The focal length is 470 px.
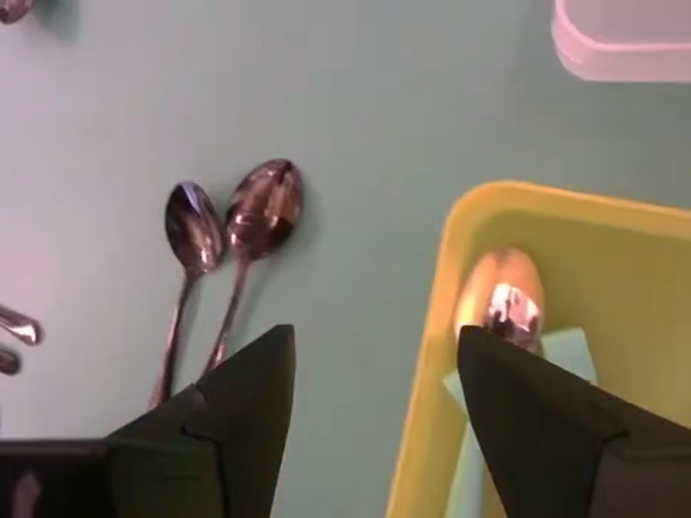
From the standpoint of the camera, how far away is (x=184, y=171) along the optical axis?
265mm

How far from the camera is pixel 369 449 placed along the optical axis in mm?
250

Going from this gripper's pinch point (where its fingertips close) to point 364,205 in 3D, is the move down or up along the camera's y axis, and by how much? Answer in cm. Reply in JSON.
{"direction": "up", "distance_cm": 4.7}

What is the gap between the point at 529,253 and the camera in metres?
0.214

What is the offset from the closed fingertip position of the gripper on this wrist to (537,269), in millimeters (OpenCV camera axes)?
(80, -15, 104)

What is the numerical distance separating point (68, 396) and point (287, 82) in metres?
0.253

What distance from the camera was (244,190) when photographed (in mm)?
247

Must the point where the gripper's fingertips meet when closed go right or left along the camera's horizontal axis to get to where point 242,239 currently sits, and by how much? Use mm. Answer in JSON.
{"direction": "left", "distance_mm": 62}

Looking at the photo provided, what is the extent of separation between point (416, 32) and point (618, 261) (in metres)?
0.138

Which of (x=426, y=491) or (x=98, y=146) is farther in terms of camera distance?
(x=98, y=146)

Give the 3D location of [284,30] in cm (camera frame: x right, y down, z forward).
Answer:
(-3.2, -11.7, 23.9)

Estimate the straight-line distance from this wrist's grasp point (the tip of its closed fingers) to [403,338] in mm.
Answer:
132

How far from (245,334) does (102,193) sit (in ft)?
0.414

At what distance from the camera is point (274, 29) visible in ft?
0.787

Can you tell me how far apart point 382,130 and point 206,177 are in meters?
0.103

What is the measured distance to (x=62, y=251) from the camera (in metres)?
0.298

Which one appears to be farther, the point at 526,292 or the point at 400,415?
the point at 400,415

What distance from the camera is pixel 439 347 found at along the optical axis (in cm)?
21.2

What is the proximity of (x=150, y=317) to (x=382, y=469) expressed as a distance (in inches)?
6.43

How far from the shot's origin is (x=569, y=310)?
212mm

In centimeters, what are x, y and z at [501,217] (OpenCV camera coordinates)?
(7.0, -1.8, 21.1)

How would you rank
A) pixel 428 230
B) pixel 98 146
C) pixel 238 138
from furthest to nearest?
pixel 98 146
pixel 238 138
pixel 428 230

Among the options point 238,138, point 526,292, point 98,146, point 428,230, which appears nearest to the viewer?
point 526,292

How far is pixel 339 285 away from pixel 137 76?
0.554 feet

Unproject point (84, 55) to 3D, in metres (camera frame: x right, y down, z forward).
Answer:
(-0.158, -0.123, 0.276)

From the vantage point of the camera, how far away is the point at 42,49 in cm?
28.4

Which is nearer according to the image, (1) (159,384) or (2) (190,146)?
(2) (190,146)
